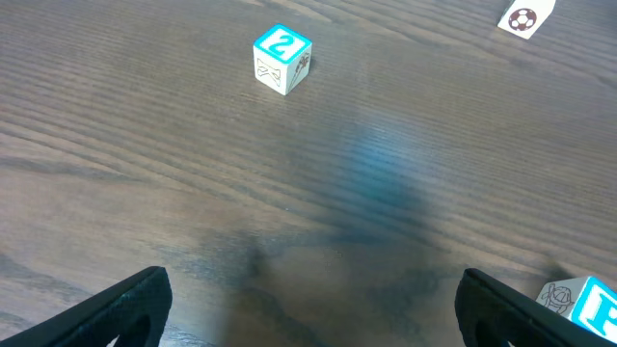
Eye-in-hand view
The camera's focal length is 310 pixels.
Check whether the width of the white cube at (281, 48) is under 2.1 cm. Return JSON.
=> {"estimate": false}
